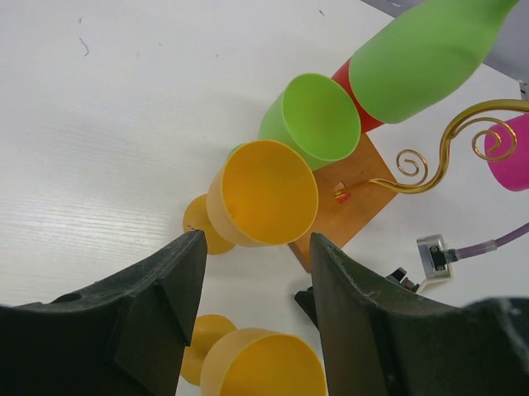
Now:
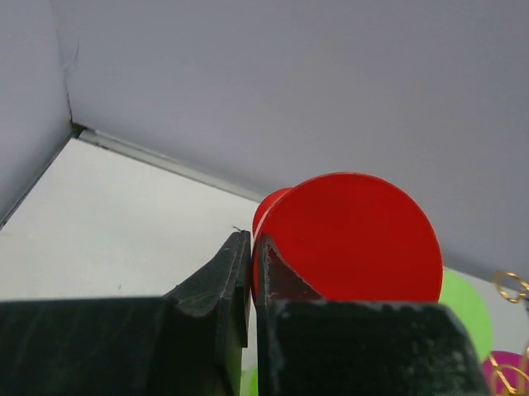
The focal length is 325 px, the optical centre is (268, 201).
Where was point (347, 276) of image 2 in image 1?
moved
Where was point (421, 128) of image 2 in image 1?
out of view
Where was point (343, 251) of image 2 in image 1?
moved
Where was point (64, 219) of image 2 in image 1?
out of view
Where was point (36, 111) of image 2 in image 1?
out of view
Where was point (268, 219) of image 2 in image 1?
moved
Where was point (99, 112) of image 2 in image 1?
out of view
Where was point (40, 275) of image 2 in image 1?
out of view
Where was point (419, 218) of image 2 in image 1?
moved
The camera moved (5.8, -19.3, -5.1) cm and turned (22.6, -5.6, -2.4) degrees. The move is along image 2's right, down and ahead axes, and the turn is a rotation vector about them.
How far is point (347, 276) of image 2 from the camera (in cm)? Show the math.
In image 1: it moved, so can't triangulate
Depth by eye ≈ 16.4 cm
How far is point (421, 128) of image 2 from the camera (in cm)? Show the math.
In image 1: out of view, so can't triangulate
Depth by eye ≈ 51.4 cm
